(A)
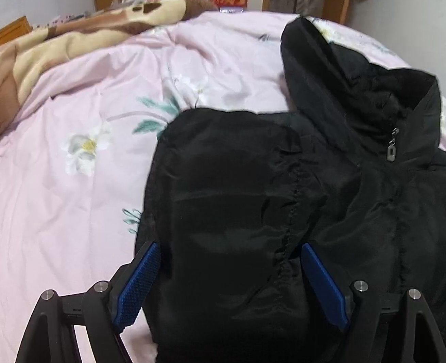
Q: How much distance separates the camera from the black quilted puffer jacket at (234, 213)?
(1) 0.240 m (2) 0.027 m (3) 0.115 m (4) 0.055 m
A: (3) 0.115 m
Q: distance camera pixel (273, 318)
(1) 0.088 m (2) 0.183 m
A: (1) 0.088 m
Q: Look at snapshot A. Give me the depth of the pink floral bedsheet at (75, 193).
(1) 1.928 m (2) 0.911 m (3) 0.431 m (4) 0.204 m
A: (4) 0.204 m
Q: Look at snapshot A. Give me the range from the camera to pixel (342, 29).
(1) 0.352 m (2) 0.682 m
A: (2) 0.682 m
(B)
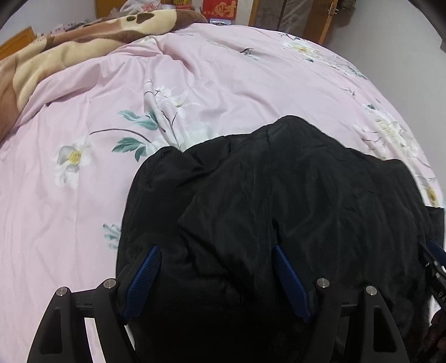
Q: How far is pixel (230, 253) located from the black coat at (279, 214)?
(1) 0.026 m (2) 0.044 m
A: (2) 0.044 m
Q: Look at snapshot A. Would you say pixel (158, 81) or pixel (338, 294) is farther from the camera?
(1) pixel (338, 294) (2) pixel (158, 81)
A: (2) pixel (158, 81)
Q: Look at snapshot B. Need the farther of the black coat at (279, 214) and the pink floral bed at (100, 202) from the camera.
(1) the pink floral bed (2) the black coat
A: (1) the pink floral bed
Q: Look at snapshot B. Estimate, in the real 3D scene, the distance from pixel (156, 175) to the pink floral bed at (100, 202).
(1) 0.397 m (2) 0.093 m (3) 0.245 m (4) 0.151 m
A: (2) 0.093 m
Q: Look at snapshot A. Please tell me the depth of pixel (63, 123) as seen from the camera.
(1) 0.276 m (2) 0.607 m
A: (1) 0.276 m
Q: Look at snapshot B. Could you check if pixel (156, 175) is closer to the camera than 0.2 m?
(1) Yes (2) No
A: (1) Yes
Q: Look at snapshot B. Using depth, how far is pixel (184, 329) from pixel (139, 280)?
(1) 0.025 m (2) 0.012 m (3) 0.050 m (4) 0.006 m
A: (3) 0.050 m
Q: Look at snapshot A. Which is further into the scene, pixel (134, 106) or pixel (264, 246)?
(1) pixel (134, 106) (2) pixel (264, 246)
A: (1) pixel (134, 106)
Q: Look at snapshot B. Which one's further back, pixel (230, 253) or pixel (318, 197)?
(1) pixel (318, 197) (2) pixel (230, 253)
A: (1) pixel (318, 197)
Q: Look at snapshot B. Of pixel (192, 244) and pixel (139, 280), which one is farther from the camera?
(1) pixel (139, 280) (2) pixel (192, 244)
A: (2) pixel (192, 244)
